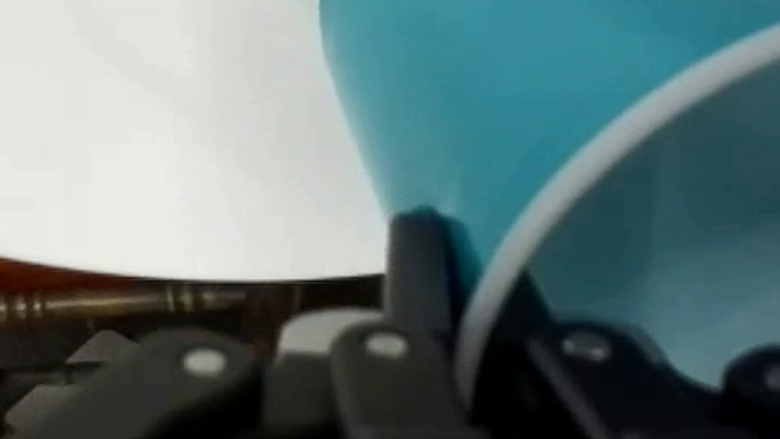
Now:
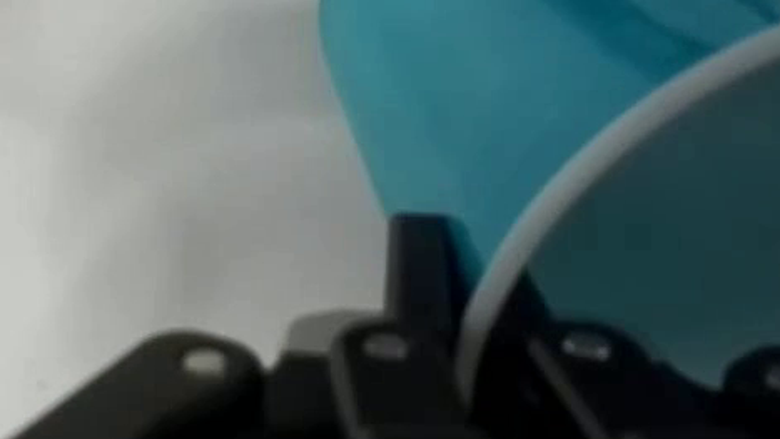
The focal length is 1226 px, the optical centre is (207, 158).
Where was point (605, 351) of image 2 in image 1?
on the gripper
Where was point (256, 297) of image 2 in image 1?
out of view
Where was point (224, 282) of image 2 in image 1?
out of view
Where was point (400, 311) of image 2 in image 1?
on the gripper
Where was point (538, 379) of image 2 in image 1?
on the gripper
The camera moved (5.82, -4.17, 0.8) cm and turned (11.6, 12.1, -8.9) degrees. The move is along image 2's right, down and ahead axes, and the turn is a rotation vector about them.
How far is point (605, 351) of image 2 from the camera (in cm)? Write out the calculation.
In image 1: it moves with the camera, so can't triangulate
Depth by eye ~ 12.7 cm
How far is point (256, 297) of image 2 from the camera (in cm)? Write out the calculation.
In image 1: out of view, so can't triangulate
Depth by eye ~ 33.8 cm
